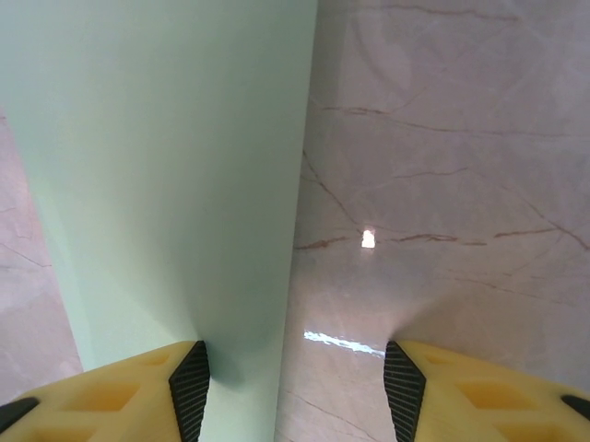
camera to the spot at 406,329 distance pls
Answer: The depth is 8.7 cm.
Which lies at the greater depth: the spot at 228,175 or the spot at 520,196?
Answer: I think the spot at 228,175.
Quick one: depth of the spot at 214,14?
Answer: Depth: 7.0 cm.
Could you estimate how far the spot at 292,161 is from the camera?
Answer: Around 7.8 cm.
